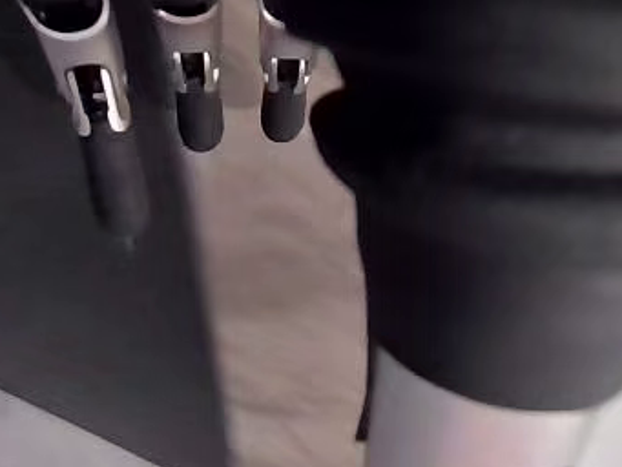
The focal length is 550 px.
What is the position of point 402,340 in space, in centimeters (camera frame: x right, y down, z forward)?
(1.3, 1.6, 8.3)

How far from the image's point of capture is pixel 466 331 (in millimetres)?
75

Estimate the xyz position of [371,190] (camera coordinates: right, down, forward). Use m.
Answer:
(0.008, -0.006, 0.073)

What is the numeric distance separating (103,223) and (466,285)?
11.5 centimetres

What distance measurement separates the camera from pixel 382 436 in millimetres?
95

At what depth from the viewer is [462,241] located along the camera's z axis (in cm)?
6.7

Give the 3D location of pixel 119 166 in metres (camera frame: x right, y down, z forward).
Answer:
(-0.050, -0.017, 0.139)

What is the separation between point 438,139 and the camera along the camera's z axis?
2.58 inches

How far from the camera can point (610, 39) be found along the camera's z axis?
55 millimetres

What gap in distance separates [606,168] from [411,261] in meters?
0.025

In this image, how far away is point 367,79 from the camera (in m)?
0.070

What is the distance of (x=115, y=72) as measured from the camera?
125 mm

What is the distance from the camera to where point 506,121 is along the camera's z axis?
0.062m

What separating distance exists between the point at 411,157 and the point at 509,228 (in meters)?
0.014

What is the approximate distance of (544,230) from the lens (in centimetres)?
6.4
